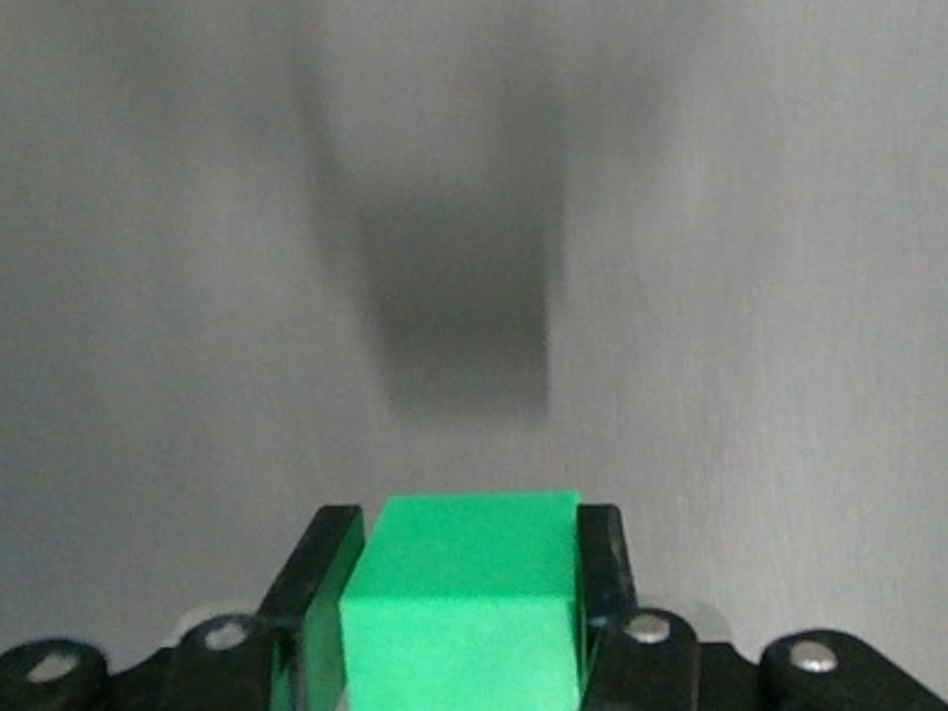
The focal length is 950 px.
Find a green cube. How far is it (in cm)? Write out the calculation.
Pixel: (458, 604)
Opposite edges: (345, 651), (577, 651)
Apparent span = 577 - 345 = 232 px
True span ≈ 3.3 cm
Distance from the camera = focal length · true span / apparent span = 950 · 3.3 / 232 = 13.5 cm
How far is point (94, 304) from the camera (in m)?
0.211
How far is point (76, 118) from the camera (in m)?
0.199
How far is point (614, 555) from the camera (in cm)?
14.1
